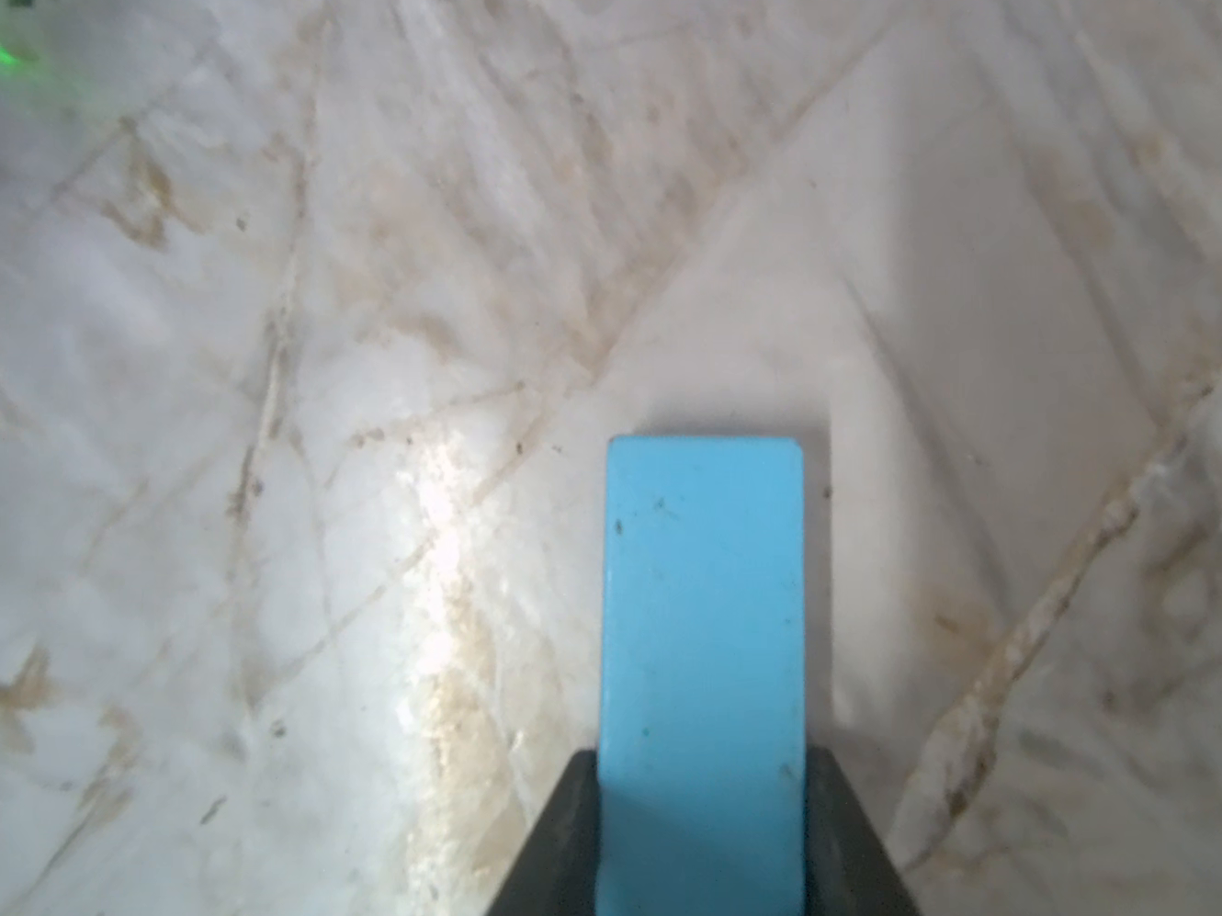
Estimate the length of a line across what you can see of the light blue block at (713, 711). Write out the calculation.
Physical span ≈ 2.8 cm
Edge pixels: (601, 711), (804, 712)
Apparent span = √((804 - 601)² + (712 - 711)²) = 203 px
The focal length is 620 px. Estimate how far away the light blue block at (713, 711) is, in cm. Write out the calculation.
Distance = focal length × physical span / apparent span = 620 × 2.8 / 203 = 8.6 cm
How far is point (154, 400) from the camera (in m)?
0.103
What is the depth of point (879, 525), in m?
0.102
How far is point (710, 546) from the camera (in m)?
0.087
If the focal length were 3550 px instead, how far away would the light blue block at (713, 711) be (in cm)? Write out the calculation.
Distance = focal length × physical span / apparent span = 3550 × 2.8 / 203 = 49.0 cm
